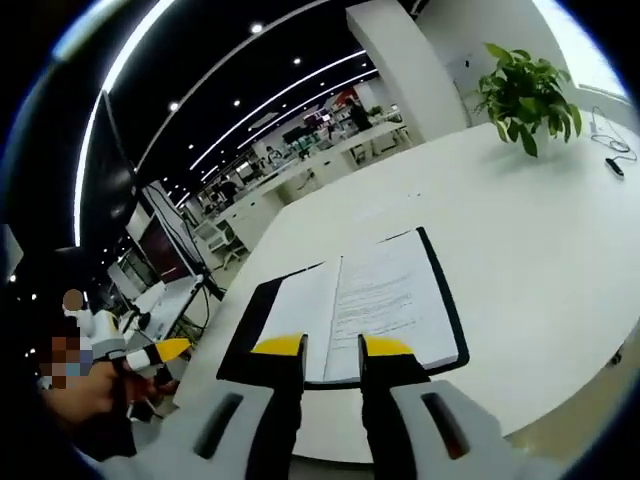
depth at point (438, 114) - 209 cm
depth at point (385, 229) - 51 cm
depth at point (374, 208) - 64 cm
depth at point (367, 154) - 447 cm
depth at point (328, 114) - 448 cm
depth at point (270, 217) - 270 cm
